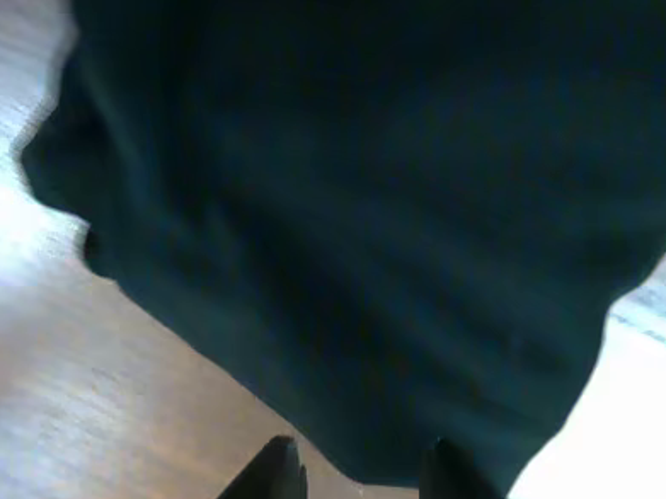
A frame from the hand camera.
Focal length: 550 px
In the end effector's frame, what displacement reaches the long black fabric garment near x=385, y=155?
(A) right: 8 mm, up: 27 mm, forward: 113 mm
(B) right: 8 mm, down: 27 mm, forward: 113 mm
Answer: (A) right: 8 mm, up: 27 mm, forward: 113 mm
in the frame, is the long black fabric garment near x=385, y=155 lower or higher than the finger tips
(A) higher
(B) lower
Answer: (A) higher
